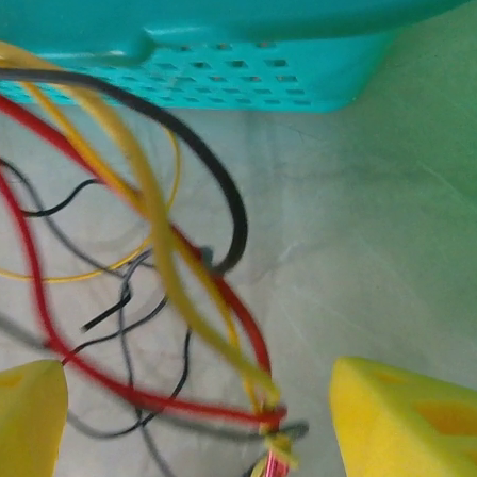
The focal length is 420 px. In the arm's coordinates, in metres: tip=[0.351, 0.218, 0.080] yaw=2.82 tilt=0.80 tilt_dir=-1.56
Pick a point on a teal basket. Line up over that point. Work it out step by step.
Teal basket: at (84, 18)
Going straight down, the gripper lands at: (254, 365)
Gap right in the image ≈ -0.005 m
Gap up in the image ≈ 0.063 m
Image right, in the arm's axes = (cos(yaw), sin(yaw)) = (cos(2.82), sin(2.82)) = (-0.949, 0.316)
Image up, in the arm's axes = (-sin(yaw), cos(yaw)) = (-0.316, -0.949)
Move = gap right · image right + gap up · image up = -0.005 · (-0.949, 0.316) + 0.063 · (-0.316, -0.949) = (-0.015, -0.061) m
Goal = tip + move = (0.351, 0.218) + (-0.015, -0.061) = (0.336, 0.157) m
Length of the move = √((-0.015)² + (-0.061)²) = 0.063 m
Lined up before moving (within 0.02 m)? 0.063 ≥ 0.02, so no
